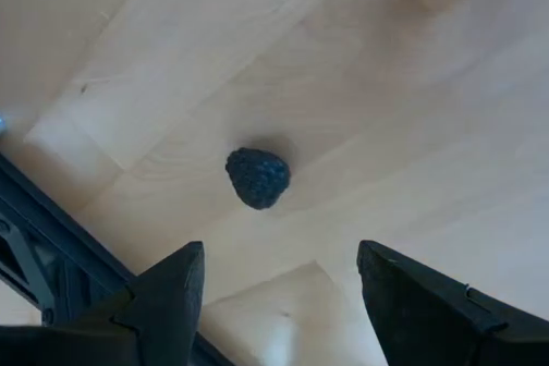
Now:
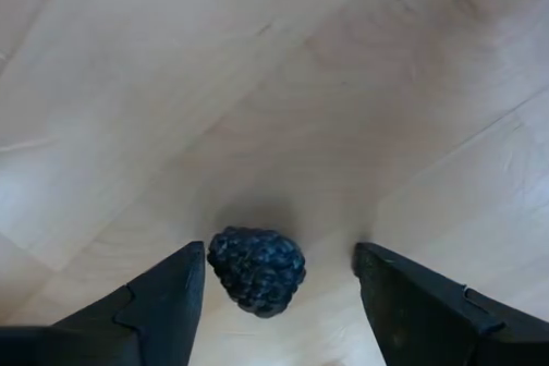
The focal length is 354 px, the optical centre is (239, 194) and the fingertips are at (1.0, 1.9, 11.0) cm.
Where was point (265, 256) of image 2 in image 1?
[261, 166]
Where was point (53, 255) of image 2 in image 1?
[124, 159]
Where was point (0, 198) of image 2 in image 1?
[94, 113]
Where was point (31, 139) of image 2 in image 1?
[119, 74]
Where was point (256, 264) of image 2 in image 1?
[255, 170]
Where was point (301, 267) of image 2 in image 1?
[287, 178]
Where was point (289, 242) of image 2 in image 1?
[280, 161]
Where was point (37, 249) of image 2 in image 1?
[114, 154]
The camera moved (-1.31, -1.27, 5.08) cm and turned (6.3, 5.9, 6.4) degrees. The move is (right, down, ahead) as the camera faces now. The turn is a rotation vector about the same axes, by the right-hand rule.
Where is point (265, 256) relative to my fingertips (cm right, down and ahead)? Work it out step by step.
Same point in image 1: (261, 166)
Lens distortion: small
With the camera's turn undone = (261, 166) rotated by (-6.3, -5.9, -6.4) degrees = (223, 205)
Disparity in y = 205 - 256 = -51 px
Pixels from centre = 205 - 194 = 11 px
Depth = (focal length · move down - pixels from centre · move ahead) / disparity = (354 · (-1.27) - 11 · 5.08) / (-51) = (-449.58 - 55.88) / (-51) = -505.46 / (-51) = 9.9 cm
Right of the camera = (x - centre x) · depth / focal length = (265 - 239) · 9.9 / 354 = 0.7 cm
Down from the camera = (y - centre y) · depth / focal length = (256 - 194) · 9.9 / 354 = 1.7 cm
From the fingertips = (right, down, depth) - fingertips = (0.7, 1.7, 9.9) - (1.0, 1.9, 11.0) = (-0.3, -0.2, -1.1) cm
Would the fingertips close on that exact spot? yes
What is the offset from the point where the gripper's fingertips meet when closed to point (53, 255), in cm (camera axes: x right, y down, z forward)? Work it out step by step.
Same point in image 1: (124, 159)
Lens distortion: small
With the camera's turn undone = (124, 159) rotated by (-6.3, -5.9, -6.4) degrees = (81, 213)
Disparity in y = 213 - 255 = -42 px
Pixels from centre = 213 - 194 = 19 px
Depth = (focal length · move down - pixels from centre · move ahead) / disparity = (354 · (-1.27) - 19 · 5.08) / (-42) = (-449.58 - 96.52) / (-42) = -546.1 / (-42) = 13.0 cm
Right of the camera = (x - centre x) · depth / focal length = (53 - 239) · 13.0 / 354 = -6.8 cm
Down from the camera = (y - centre y) · depth / focal length = (255 - 194) · 13.0 / 354 = 2.2 cm
From the fingertips = (right, down, depth) - fingertips = (-6.8, 2.2, 13.0) - (1.0, 1.9, 11.0) = (-7.8, 0.3, 2.0) cm
Would the fingertips close on that exact spot? no
